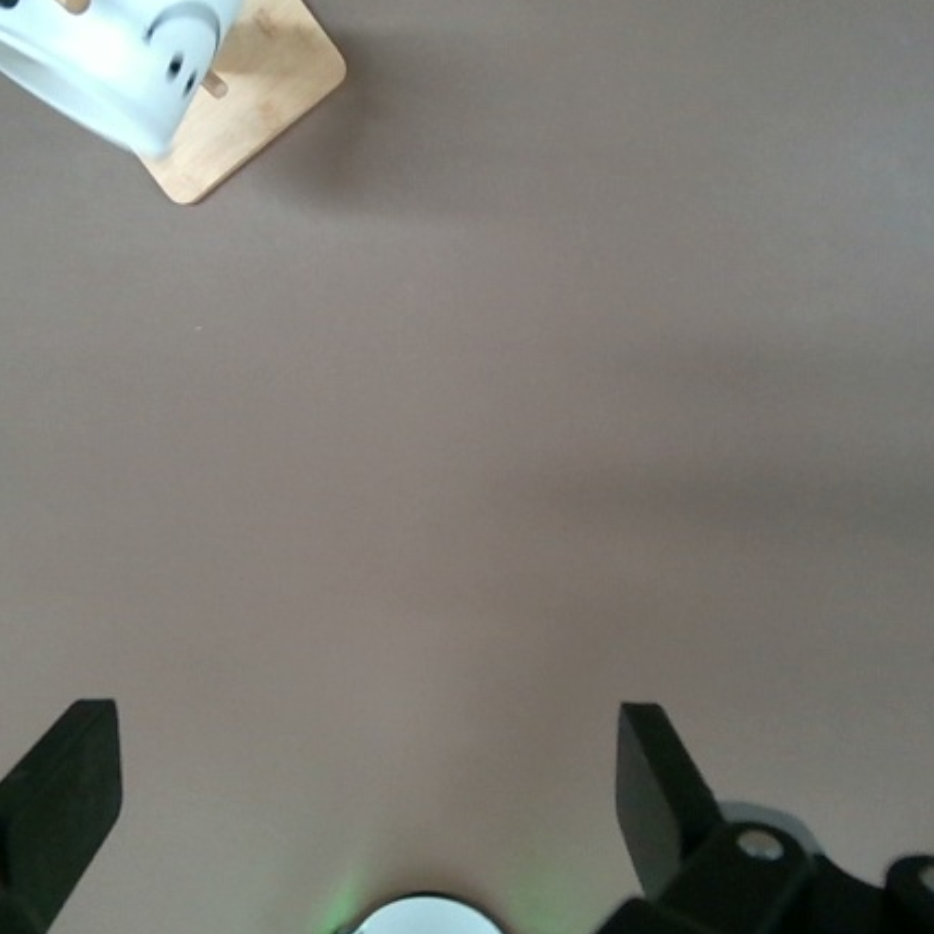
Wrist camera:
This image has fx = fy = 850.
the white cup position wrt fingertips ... left: 11.0 cm, up: 19.0 cm, forward: 18.4 cm
